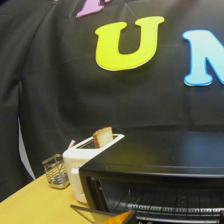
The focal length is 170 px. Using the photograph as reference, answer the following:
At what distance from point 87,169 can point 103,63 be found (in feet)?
2.173

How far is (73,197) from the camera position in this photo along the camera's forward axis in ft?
1.427

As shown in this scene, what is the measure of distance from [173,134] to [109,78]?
1.634 ft

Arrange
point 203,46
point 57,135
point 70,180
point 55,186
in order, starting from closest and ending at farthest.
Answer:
1. point 70,180
2. point 55,186
3. point 203,46
4. point 57,135

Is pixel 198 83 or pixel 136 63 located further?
pixel 136 63

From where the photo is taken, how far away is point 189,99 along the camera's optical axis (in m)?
0.629

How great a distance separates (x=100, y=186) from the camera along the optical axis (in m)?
0.228

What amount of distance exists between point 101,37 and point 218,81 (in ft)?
1.996

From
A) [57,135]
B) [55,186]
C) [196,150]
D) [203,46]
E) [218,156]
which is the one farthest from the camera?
[57,135]

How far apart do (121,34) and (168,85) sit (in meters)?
0.385

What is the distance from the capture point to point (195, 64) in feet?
2.040

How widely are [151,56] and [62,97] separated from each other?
1.583ft

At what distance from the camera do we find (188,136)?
33.0 cm

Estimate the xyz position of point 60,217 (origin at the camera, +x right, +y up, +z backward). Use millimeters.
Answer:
(-162, -276, -350)

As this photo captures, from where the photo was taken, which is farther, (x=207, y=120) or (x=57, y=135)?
(x=57, y=135)

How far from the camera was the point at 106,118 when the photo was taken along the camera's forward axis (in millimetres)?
773

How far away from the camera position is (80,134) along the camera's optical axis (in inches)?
32.73

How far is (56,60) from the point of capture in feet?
3.006

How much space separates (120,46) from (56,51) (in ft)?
1.359

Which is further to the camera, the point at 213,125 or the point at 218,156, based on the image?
the point at 213,125

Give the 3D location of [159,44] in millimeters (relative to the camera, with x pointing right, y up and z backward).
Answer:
(172, 347, -690)

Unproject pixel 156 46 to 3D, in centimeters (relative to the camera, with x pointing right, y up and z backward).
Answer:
(16.1, 33.2, -69.5)

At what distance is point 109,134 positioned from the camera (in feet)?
1.749
